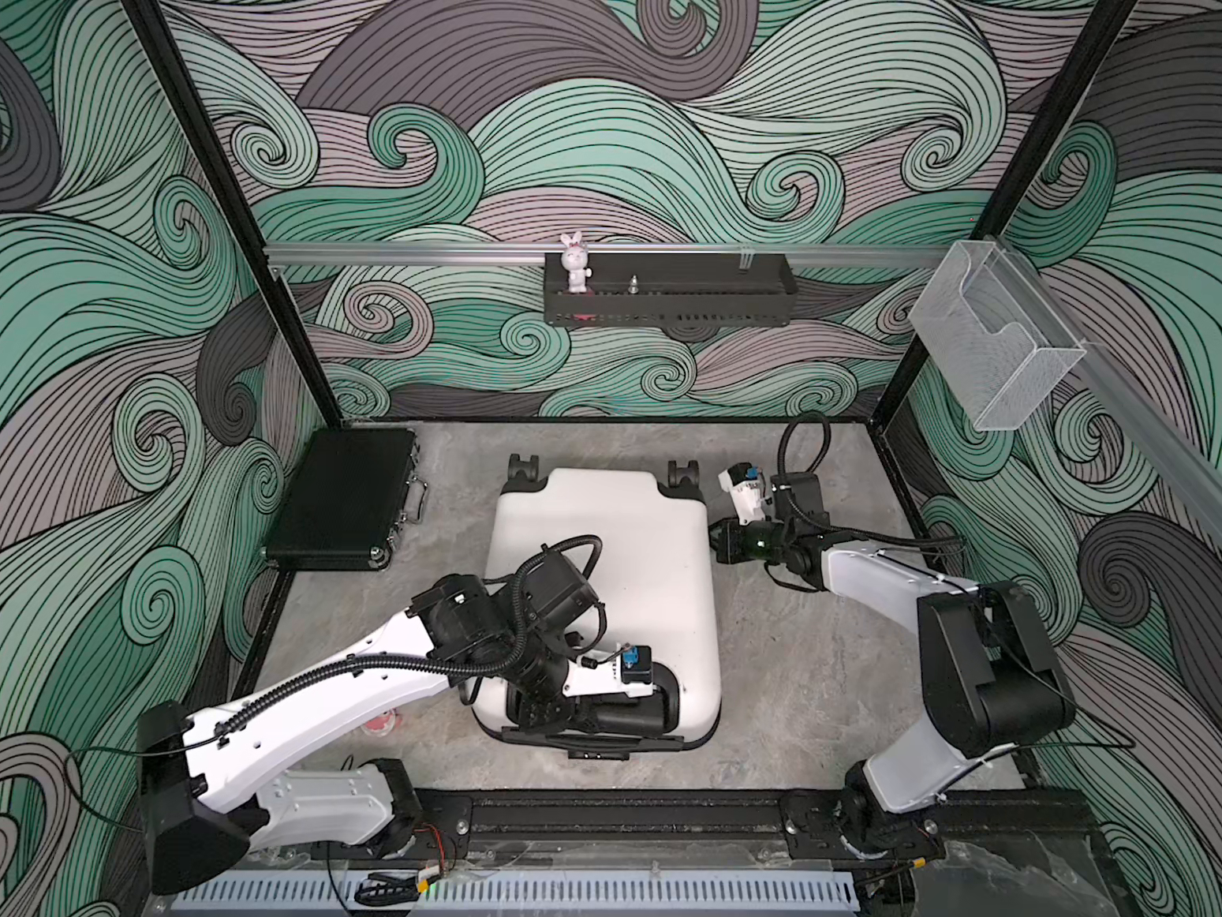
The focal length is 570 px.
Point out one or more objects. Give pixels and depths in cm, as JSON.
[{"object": "black base rail", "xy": [456, 825], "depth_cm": 74.6}, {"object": "white slotted cable duct", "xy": [319, 888], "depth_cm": 70.9}, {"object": "white pink bunny figurine", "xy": [574, 255], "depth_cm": 90.2}]
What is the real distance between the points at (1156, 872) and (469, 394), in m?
1.25
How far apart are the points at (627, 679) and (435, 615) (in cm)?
21.0
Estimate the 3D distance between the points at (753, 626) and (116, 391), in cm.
94.2
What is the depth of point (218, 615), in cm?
88.9
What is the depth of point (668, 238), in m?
0.97
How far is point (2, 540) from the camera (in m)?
0.56
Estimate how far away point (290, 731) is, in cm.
41.5
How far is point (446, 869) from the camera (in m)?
0.70
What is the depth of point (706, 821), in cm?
76.3
